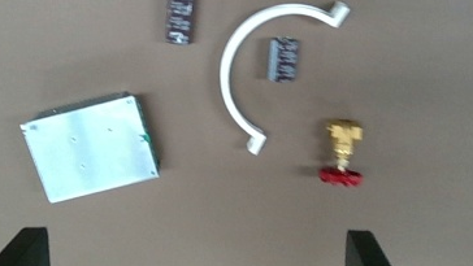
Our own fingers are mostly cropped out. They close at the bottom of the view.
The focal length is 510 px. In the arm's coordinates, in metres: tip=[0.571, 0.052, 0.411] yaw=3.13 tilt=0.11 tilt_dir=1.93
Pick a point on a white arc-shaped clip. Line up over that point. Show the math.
White arc-shaped clip: pixel (226, 70)
Spot straight below the gripper: (204, 50)
Error right in the picture ≈ 0.024 m
Error up in the picture ≈ -0.021 m
Picture right, in the arm's axes = (cos(yaw), sin(yaw)) = (cos(3.13), sin(3.13)) = (-1.000, 0.012)
Picture up, in the arm's axes = (-sin(yaw), cos(yaw)) = (-0.012, -1.000)
Move = error right * picture right + error up * picture up = 0.024 * (-1.000, 0.012) + (-0.021) * (-0.012, -1.000) = (-0.024, 0.021) m
Goal = tip + move = (0.571, 0.052) + (-0.024, 0.021) = (0.547, 0.073) m
Distance to move = sqrt((-0.024)^2 + 0.021^2) = 0.032 m
Already lined up (within 0.02 m)? 0.032 >= 0.02, so no
